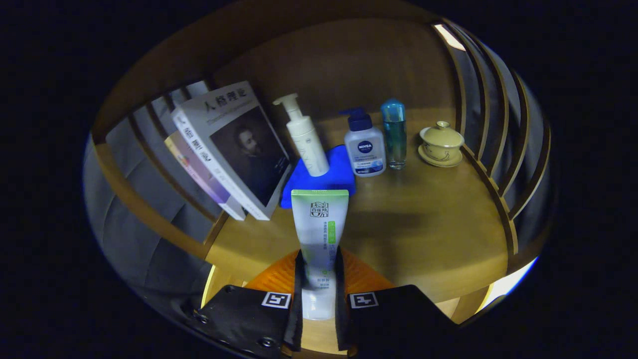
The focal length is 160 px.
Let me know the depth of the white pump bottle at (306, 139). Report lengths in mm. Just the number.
260
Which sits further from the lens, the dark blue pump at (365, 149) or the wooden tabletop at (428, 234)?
dark blue pump
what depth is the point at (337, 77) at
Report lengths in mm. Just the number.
245
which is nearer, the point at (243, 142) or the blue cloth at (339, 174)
point at (243, 142)
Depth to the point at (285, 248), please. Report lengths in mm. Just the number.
228
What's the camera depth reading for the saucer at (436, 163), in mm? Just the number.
235
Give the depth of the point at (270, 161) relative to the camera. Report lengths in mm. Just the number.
297
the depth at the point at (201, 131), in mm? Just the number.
158
